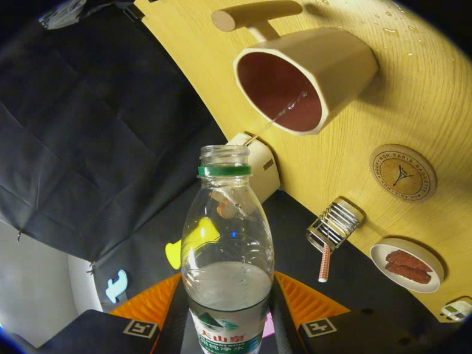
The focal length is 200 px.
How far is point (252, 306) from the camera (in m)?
0.104
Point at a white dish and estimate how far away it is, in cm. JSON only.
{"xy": [390, 245], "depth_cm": 25.8}
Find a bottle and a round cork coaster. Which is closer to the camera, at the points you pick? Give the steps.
Bottle: at (225, 236), depth ≈ 10.7 cm
Round cork coaster: at (401, 169), depth ≈ 17.7 cm
Compare the depths: 10.7 < 17.7
Closer: bottle
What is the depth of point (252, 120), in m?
0.442
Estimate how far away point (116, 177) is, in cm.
96.7
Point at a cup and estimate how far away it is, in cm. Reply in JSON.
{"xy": [315, 62], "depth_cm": 8.6}
